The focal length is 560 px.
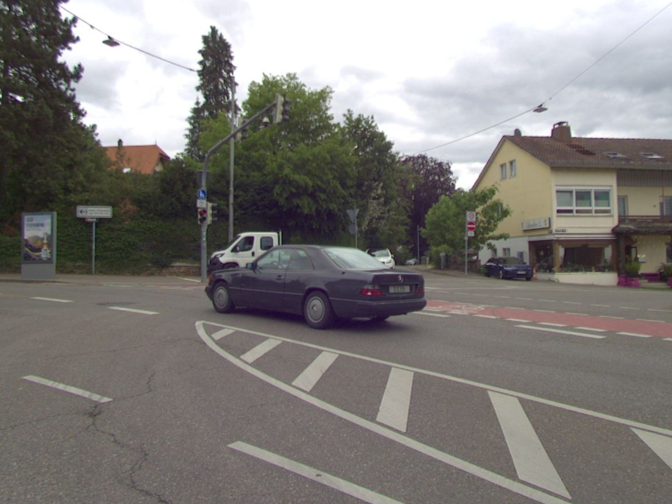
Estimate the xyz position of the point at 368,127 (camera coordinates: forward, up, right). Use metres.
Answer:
(41.24, 9.05, 2.44)

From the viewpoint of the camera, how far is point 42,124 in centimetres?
2510

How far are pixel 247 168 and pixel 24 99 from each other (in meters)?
10.7

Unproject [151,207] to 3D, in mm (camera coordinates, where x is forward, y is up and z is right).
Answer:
(27252, 2131, -9041)

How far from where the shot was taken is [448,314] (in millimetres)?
8630

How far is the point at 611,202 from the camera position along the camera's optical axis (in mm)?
35810

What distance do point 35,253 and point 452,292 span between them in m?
18.6

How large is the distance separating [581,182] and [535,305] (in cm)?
2422

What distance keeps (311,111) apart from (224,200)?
270 inches

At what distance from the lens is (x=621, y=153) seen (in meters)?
38.6

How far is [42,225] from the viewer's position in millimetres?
21596

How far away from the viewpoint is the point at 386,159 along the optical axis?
42729 millimetres

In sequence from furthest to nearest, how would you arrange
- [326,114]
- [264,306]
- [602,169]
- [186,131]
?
[186,131] > [602,169] > [326,114] > [264,306]

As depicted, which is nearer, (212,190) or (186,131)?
(212,190)

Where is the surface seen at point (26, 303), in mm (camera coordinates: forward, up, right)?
(12460, -1113, -6879)

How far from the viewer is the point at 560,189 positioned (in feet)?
116

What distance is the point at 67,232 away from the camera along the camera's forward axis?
85.9 ft

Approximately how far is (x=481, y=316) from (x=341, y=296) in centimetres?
369

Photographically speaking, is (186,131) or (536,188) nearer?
(536,188)

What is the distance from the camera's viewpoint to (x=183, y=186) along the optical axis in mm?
27807

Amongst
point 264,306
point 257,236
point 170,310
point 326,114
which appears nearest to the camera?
point 264,306

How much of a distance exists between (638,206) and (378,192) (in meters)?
17.5

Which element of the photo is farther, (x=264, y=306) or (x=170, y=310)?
(x=170, y=310)
